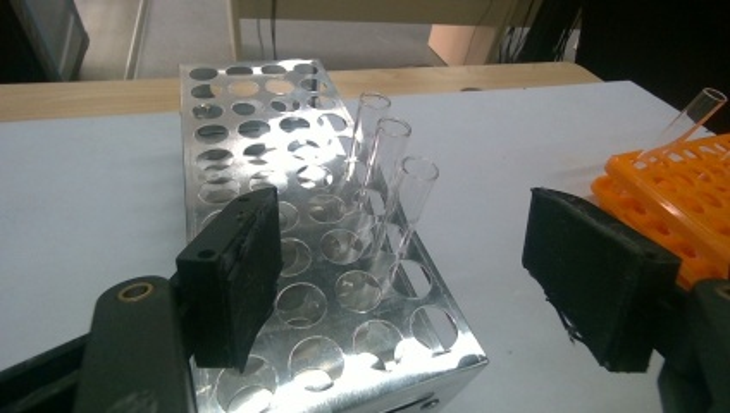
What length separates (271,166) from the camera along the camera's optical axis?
7.81 inches

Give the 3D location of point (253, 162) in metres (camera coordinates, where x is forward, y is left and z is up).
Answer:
(0.198, 0.059, 0.023)

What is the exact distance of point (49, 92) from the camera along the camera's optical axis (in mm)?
372

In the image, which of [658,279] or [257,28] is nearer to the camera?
[658,279]

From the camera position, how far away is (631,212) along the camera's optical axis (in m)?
0.298

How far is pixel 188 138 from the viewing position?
0.206 meters

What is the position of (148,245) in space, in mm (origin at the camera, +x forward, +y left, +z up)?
(240, 139, -25)

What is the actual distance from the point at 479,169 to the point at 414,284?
21.4 centimetres

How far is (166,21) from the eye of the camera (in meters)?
2.044

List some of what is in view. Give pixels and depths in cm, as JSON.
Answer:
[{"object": "metal rack", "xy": [257, 164], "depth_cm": 19.8}]

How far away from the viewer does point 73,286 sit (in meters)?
0.214

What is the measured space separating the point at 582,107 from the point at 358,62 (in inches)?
64.38

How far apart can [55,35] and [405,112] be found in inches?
60.86

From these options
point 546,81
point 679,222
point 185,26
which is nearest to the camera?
point 679,222

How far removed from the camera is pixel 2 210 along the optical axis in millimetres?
243

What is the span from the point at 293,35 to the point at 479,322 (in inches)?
85.01

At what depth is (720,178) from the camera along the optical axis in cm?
29.7

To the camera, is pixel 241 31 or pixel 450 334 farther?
pixel 241 31
